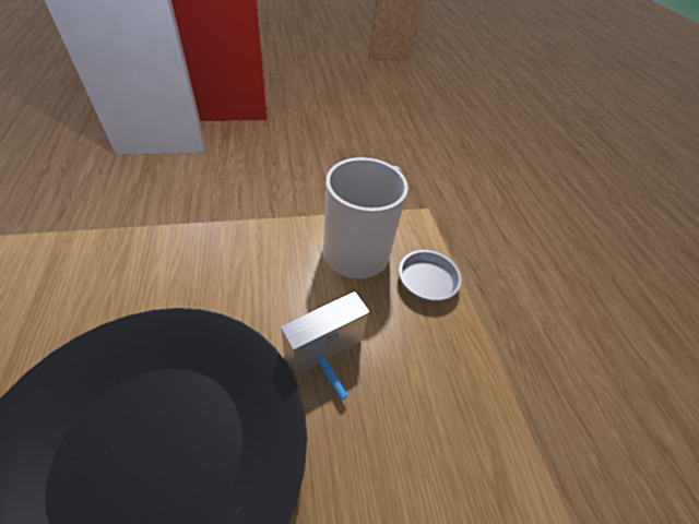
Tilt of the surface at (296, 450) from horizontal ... 24 degrees
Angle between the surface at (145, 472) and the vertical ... 90 degrees
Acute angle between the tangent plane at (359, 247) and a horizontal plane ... 90 degrees
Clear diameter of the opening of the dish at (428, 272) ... 61mm
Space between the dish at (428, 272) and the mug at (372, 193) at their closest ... 14mm
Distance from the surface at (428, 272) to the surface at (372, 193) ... 106mm
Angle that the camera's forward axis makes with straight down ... 40 degrees
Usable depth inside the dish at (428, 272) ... 12mm
